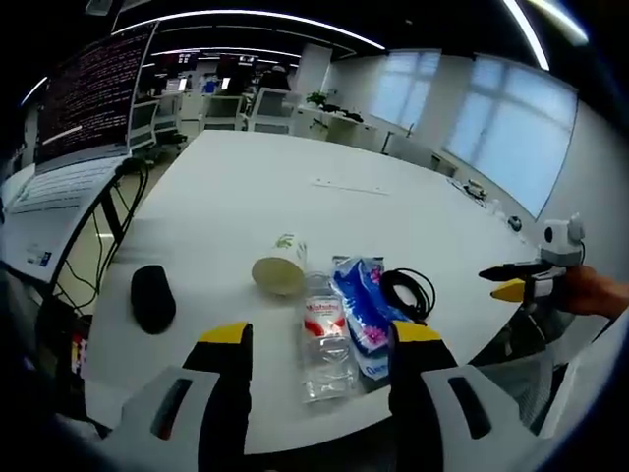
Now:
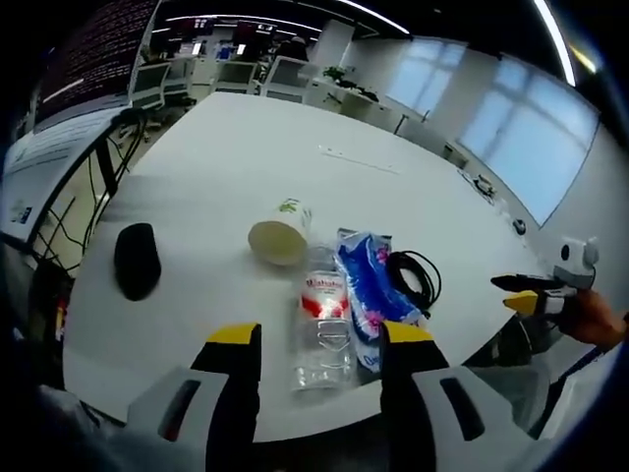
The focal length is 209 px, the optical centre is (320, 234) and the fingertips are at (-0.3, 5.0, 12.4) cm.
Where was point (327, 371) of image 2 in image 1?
[332, 383]
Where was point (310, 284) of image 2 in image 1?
[310, 309]
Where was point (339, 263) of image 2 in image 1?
[335, 287]
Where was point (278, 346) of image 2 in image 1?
[287, 365]
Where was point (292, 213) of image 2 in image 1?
[288, 248]
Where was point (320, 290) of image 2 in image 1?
[319, 313]
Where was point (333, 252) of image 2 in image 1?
[329, 278]
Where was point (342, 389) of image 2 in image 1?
[349, 398]
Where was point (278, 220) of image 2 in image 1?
[277, 256]
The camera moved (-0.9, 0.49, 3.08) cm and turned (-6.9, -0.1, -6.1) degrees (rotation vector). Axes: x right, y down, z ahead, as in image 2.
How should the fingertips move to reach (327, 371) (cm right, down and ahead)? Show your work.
Same point in image 1: (332, 383)
Lens distortion: too large to triangulate
Depth ~ 17.9 cm
Right of the camera ~ 0.7 cm
Down from the camera ~ 14.0 cm
Offset = (right, down, depth) - fingertips = (0.7, 14.0, 17.9) - (-0.3, 5.0, 12.4) = (1.0, 9.0, 5.5) cm
Between the fingers? no
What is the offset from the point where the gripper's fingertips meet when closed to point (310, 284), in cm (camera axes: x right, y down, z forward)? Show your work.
Same point in image 1: (310, 309)
Lens distortion: small
Without the rotation = (310, 309) rotated by (6.9, 0.1, 6.1) degrees = (304, 280)
Shift in x = 304 - 310 = -6 px, too small to triangulate
Depth ~ 20.5 cm
Right of the camera ~ -1.1 cm
Down from the camera ~ 5.1 cm
Offset = (right, down, depth) - fingertips = (-1.1, 5.1, 20.5) - (-0.3, 5.0, 12.4) = (-0.8, 0.1, 8.1) cm
Between the fingers? no
